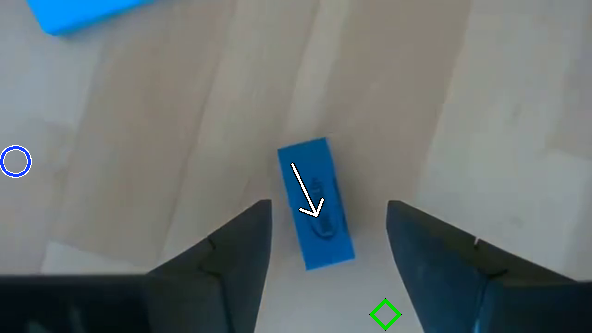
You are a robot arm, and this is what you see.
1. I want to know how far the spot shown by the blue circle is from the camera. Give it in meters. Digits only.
0.130
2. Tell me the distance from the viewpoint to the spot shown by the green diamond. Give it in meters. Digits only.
0.135
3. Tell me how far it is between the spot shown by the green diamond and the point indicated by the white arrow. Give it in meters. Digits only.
0.059
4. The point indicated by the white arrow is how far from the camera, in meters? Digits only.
0.122
